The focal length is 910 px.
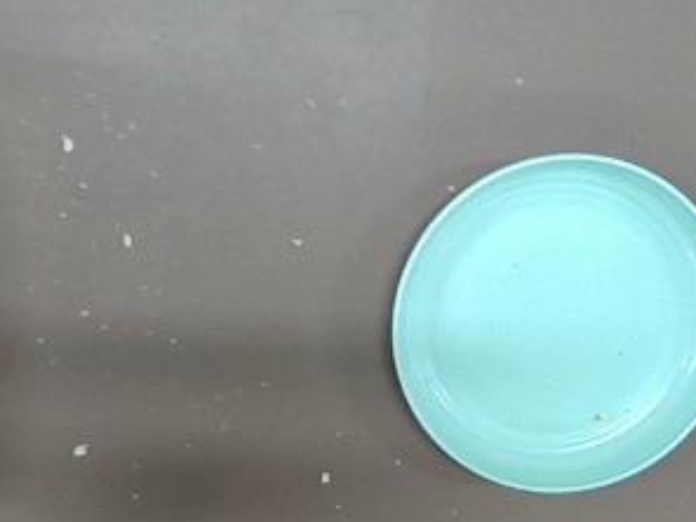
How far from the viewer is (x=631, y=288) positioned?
1.808 ft

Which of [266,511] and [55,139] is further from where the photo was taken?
[266,511]

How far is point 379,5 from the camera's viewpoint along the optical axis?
1.732ft

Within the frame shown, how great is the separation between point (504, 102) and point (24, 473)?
364 millimetres

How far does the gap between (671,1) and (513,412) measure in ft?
0.831

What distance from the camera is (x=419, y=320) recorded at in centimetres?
53.8

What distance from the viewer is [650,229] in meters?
0.544

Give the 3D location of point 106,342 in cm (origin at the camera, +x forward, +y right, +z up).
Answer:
(53.5, -14.5, -4.9)

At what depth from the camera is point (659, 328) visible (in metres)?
0.555

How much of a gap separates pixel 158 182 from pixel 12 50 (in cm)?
11.1

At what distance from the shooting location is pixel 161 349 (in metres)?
0.539

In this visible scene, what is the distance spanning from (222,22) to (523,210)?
20.4 centimetres

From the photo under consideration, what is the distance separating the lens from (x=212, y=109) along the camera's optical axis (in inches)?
20.71

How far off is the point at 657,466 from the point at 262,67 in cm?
34.1

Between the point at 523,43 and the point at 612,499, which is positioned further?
the point at 612,499

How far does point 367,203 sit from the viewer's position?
54.0cm

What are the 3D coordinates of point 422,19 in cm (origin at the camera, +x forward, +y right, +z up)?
(53.1, 4.1, 13.7)

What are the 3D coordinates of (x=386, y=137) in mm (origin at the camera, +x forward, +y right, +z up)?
(537, 21, 71)

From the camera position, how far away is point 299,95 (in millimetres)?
529

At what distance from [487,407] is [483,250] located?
0.312ft
